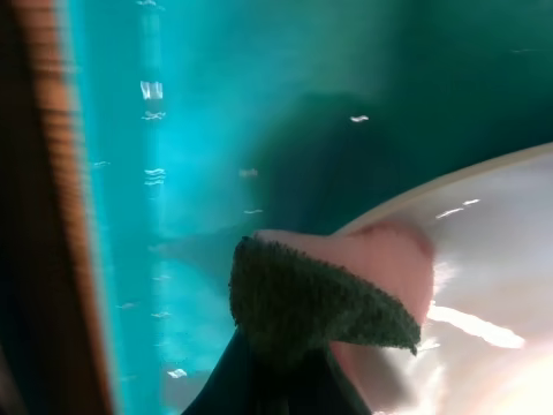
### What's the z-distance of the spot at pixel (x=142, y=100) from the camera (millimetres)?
About 106 millimetres

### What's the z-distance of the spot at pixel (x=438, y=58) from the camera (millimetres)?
About 78 millimetres

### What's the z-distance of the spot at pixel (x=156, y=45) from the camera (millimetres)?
About 99 millimetres

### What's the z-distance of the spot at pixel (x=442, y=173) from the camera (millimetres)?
About 87 millimetres

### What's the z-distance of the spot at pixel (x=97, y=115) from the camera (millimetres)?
About 106 millimetres

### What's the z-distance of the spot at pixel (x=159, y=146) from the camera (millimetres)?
About 113 millimetres

